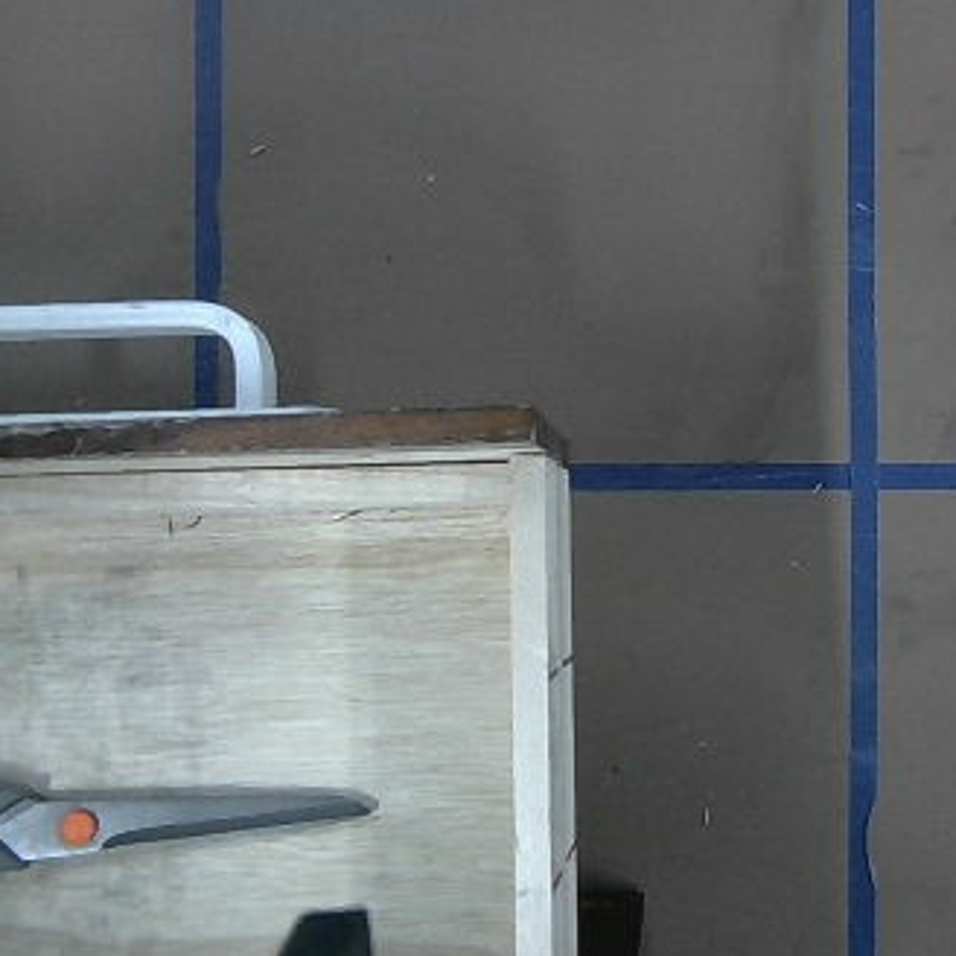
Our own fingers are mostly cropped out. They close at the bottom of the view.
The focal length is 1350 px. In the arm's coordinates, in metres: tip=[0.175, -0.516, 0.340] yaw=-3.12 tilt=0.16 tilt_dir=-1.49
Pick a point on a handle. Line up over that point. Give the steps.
Handle: pixel (176, 316)
Spot straight below the gripper: (728, 650)
Error right in the picture ≈ -0.144 m
Error up in the picture ≈ 0.103 m
Picture right, in the arm's axes = (cos(yaw), sin(yaw)) = (cos(-3.12), sin(-3.12)) = (-1.000, -0.022)
Picture up, in the arm's axes = (-sin(yaw), cos(yaw)) = (0.022, -1.000)
Move = error right × picture right + error up × picture up = -0.144 × (-1.000, -0.022) + 0.103 × (0.022, -1.000) = (0.146, -0.100) m
Goal = tip + move = (0.175, -0.516) + (0.146, -0.100) = (0.321, -0.616) m
Length of the move = √(0.146² + (-0.100)²) = 0.177 m
Lined up before moving (within 0.02 m)? 0.177 ≥ 0.02, so no
